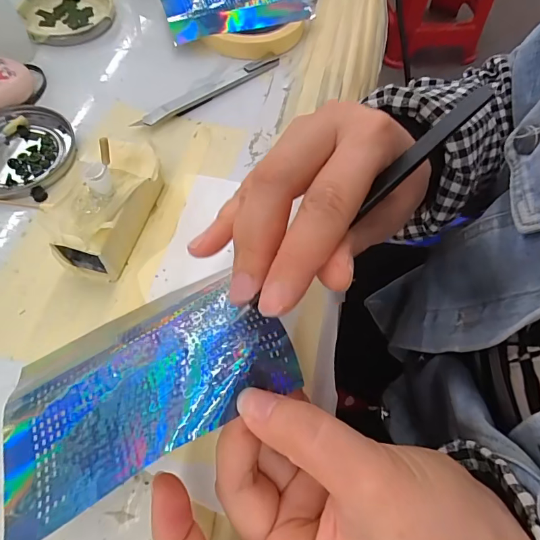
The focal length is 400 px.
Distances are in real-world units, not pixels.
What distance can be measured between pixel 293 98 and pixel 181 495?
0.276m

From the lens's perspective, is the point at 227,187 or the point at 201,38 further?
the point at 201,38

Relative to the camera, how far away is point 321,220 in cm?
14.1

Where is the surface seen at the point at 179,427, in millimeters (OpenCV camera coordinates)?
(-33, 57, 146)

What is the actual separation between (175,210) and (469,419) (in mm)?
220

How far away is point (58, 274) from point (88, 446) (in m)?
0.121

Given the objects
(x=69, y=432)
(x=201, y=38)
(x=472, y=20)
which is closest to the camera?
(x=69, y=432)

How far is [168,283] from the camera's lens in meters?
0.235

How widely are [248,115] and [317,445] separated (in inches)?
9.76

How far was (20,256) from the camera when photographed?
0.242m

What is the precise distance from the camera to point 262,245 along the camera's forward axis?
149 mm

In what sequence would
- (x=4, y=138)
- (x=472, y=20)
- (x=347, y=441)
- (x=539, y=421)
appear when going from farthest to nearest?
1. (x=472, y=20)
2. (x=4, y=138)
3. (x=539, y=421)
4. (x=347, y=441)

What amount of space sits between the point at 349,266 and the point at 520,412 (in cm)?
15.2

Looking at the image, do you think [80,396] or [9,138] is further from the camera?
[9,138]

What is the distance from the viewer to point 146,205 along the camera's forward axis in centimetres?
26.0

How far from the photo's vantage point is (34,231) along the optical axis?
0.822 ft

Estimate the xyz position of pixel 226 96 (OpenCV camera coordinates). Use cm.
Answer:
(-3.5, -13.8, 31.1)

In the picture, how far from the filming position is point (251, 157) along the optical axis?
0.285 m

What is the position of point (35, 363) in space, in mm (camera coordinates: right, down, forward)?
(-125, 50, 213)

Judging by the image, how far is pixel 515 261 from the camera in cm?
23.0

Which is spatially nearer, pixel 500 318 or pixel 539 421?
pixel 539 421

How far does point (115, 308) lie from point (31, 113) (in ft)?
0.580

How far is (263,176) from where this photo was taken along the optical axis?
0.479 ft
